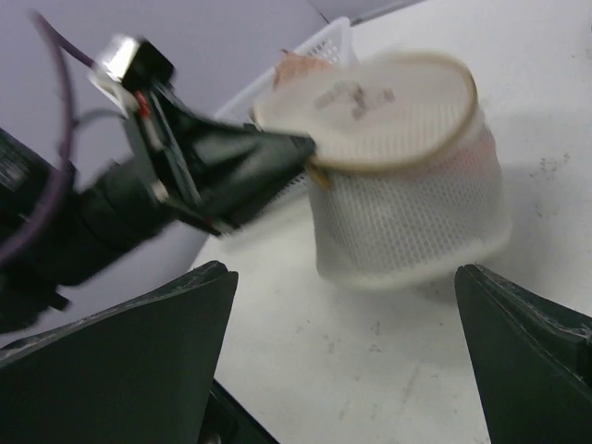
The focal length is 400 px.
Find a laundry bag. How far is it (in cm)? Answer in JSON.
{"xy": [407, 191], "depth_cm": 26.7}
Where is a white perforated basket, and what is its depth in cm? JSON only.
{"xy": [328, 46], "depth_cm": 65.4}
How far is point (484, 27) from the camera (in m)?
0.556
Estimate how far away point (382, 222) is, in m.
0.272
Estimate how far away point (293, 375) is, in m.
0.449
